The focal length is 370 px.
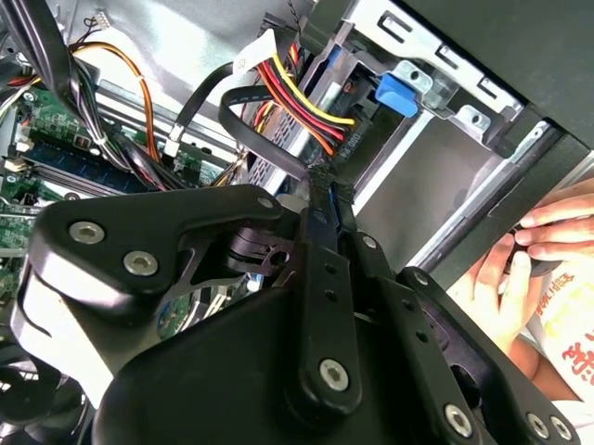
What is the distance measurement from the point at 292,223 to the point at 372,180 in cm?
6.6

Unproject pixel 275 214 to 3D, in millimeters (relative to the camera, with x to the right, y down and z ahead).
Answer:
(-6, -2, 109)

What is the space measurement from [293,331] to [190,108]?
0.19 meters

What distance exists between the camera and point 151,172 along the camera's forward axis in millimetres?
236

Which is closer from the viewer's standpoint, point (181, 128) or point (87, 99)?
point (87, 99)

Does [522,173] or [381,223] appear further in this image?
[381,223]

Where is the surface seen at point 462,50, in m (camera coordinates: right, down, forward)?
(0.058, -0.059, 0.126)

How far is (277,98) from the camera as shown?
0.504 ft

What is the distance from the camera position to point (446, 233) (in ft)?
0.58

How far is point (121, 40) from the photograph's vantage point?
0.26 m

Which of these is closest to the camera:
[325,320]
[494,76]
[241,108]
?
[325,320]

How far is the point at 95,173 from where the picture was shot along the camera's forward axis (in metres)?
0.27

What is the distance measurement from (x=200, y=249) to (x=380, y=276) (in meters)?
0.05

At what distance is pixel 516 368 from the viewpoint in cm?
9.3

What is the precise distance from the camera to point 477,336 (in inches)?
3.95

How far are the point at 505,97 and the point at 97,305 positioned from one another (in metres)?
0.15

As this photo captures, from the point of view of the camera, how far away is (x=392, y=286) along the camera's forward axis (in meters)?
0.10
